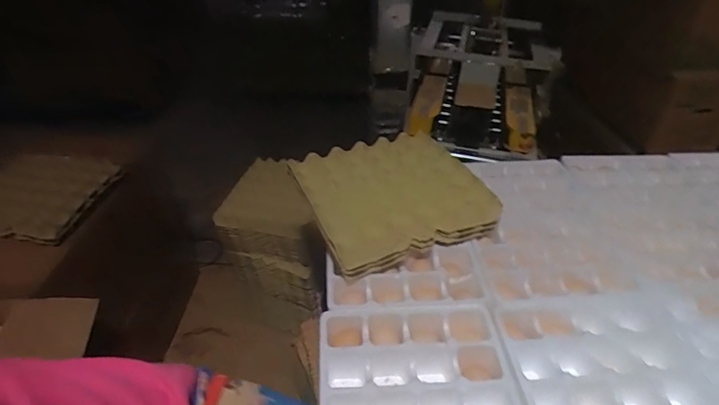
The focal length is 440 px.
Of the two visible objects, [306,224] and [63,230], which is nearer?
[63,230]

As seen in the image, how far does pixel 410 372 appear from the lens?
0.584 meters

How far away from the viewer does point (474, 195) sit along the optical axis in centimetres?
74.4

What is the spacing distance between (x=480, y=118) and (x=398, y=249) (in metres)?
0.941

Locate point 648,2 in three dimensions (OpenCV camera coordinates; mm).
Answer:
(985, -679, 1515)

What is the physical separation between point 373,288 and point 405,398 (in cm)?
18.5

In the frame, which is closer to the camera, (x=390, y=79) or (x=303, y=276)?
(x=390, y=79)

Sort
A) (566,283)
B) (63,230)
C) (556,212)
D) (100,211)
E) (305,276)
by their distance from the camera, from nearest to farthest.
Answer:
(566,283), (556,212), (63,230), (100,211), (305,276)

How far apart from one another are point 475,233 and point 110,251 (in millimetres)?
872

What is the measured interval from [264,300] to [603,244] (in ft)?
3.289

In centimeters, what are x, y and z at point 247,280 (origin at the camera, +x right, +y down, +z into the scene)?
(-35.2, 24.4, 139.6)

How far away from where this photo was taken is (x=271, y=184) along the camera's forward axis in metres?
1.267

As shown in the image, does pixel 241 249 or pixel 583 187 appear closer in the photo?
pixel 583 187

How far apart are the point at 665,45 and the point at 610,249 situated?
3.562ft

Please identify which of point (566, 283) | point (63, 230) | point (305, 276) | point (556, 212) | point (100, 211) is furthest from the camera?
point (305, 276)

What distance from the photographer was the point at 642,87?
1.533m

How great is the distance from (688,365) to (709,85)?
53.82 inches

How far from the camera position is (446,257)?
75.0 centimetres

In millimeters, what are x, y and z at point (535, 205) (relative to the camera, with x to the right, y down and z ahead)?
(338, 6, 853)

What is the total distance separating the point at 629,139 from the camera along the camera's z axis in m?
1.610

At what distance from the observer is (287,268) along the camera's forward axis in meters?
1.277

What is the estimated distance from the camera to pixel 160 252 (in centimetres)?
118.3

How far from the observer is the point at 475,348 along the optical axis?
0.595 meters
